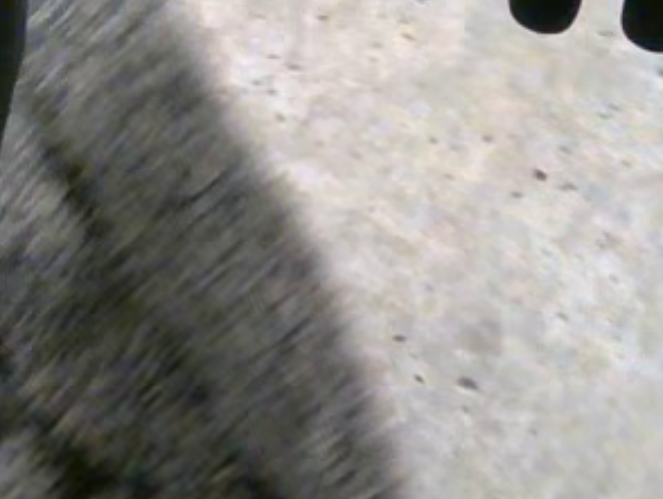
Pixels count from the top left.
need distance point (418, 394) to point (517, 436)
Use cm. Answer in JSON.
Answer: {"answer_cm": 7.2}
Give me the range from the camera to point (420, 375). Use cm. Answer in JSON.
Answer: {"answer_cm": 57.2}
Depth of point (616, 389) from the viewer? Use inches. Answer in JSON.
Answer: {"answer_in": 22.5}
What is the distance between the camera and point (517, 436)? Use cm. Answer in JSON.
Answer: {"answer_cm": 57.0}
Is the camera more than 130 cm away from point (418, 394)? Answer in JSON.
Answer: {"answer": false}
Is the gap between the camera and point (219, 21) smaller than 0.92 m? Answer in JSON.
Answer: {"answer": true}
